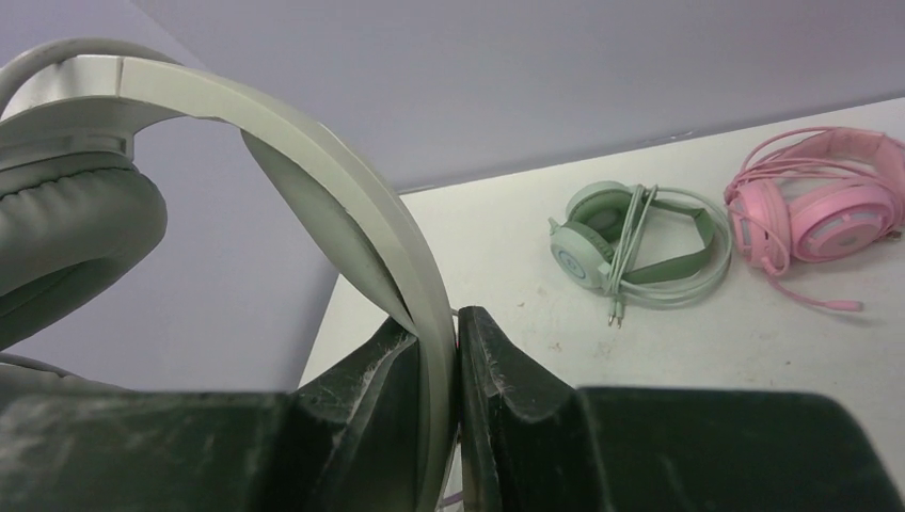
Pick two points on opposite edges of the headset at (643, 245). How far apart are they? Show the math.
Real span ≈ 17.7 cm
Endpoints: (621, 183), (664, 305)
Span in the image = √((664 - 621)² + (305 - 183)²) = 129 px
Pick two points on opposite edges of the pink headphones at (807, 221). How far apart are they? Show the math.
Real span ≈ 21.4 cm
Endpoints: (775, 287), (852, 129)
Span in the image = √((852 - 775)² + (287 - 129)²) = 176 px
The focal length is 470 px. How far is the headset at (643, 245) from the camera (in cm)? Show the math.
Distance = focal length · real span / span in the image = 470 · 17.7 / 129 = 64.5 cm
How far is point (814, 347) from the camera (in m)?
0.505
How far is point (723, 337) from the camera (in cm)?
55.9
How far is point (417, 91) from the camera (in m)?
0.783
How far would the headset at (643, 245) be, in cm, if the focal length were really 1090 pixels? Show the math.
Distance = focal length · real span / span in the image = 1090 · 17.7 / 129 = 149.6 cm
